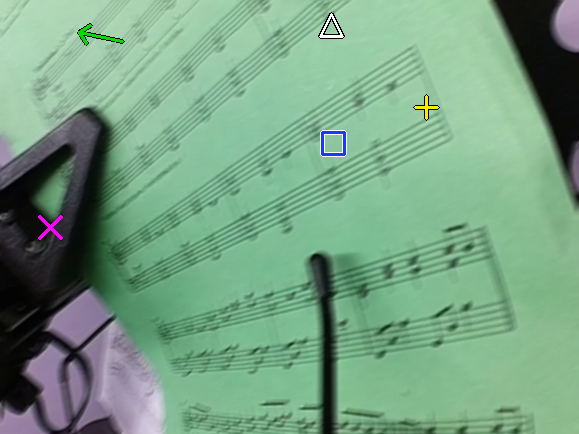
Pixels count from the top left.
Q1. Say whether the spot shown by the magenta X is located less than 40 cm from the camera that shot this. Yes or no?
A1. yes

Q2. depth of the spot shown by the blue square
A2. 11.7 cm

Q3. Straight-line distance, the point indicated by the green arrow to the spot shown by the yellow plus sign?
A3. 13.8 cm

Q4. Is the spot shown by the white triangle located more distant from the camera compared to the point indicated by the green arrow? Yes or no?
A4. no

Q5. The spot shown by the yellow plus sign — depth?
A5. 9.9 cm

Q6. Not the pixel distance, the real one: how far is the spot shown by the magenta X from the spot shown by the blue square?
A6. 14.9 cm

